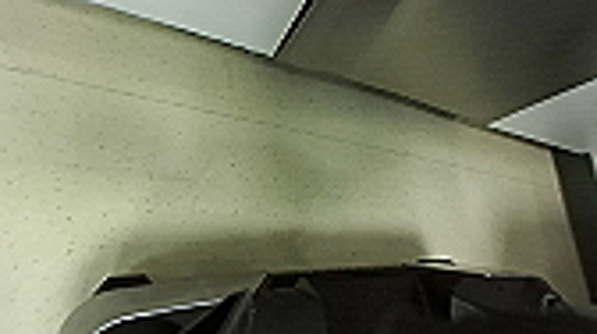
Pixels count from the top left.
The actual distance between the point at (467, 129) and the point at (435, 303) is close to 72.6 cm.
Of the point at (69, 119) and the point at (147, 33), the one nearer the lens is the point at (69, 119).
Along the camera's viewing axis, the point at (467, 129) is 100.6 cm out.
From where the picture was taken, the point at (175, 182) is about 58.3 cm away.
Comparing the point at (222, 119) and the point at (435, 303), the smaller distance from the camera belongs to the point at (435, 303).
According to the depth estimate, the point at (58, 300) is 46.2 cm from the camera.
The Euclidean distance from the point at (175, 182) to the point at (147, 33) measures 30.8 cm.
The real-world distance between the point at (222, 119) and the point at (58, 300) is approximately 39.6 cm.
